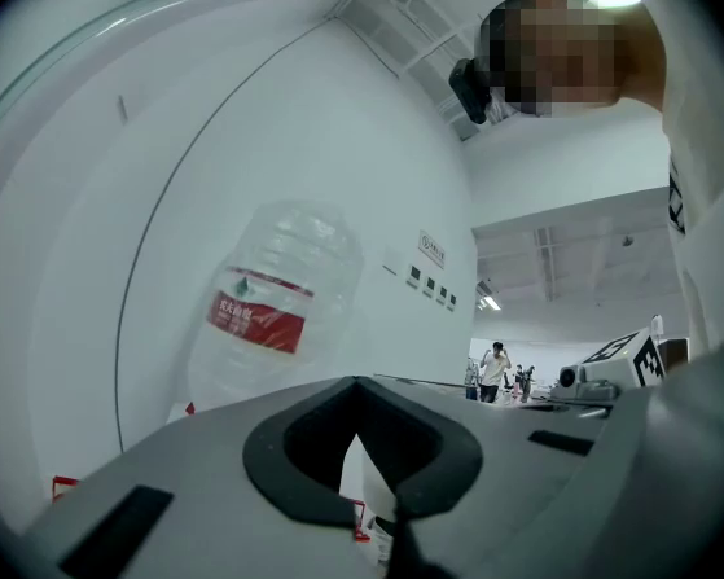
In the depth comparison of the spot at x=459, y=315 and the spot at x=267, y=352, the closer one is the spot at x=267, y=352.
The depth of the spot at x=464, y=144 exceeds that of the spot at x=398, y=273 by 0.945 m.
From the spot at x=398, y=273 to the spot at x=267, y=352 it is 0.642 m.
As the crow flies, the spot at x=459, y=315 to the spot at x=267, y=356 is 1.172 m.
